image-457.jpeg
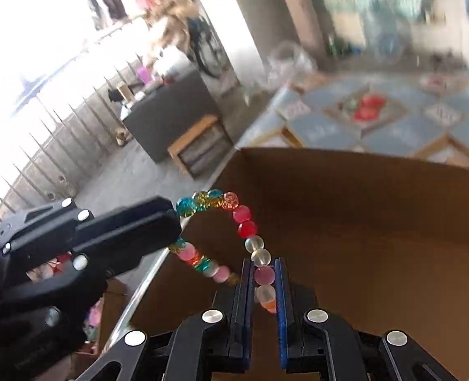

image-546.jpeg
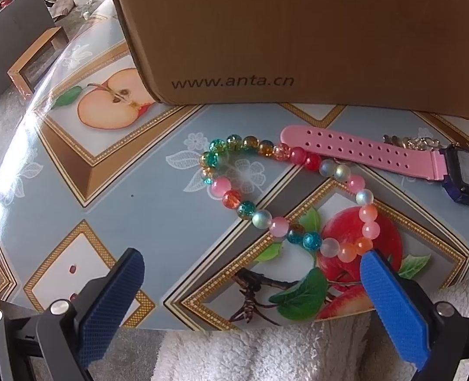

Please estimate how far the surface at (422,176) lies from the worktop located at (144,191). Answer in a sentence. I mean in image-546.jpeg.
As the crow flies, the surface at (422,176) to the worktop located at (144,191) is 0.17 meters.

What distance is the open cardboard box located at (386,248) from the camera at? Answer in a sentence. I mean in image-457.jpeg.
The camera sees the open cardboard box located at (386,248) at a depth of 0.21 meters.

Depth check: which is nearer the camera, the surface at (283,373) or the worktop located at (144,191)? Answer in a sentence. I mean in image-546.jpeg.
Of the worktop located at (144,191) and the surface at (283,373), the one nearer the lens is the surface at (283,373).

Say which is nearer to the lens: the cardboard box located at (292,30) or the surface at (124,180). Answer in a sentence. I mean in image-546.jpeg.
The cardboard box located at (292,30) and the surface at (124,180) differ in depth, and the closer of them is the cardboard box located at (292,30).

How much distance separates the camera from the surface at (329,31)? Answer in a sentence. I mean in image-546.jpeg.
The photo places the surface at (329,31) at a depth of 0.12 meters.

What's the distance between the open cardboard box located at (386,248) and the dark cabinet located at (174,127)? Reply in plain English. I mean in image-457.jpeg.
Straight-line distance, the open cardboard box located at (386,248) to the dark cabinet located at (174,127): 1.50 meters.

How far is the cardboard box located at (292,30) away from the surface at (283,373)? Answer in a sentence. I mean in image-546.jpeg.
A string stretched from the cardboard box located at (292,30) to the surface at (283,373) would measure 0.18 meters.

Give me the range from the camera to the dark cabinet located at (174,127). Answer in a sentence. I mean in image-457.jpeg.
The photo places the dark cabinet located at (174,127) at a depth of 1.54 meters.

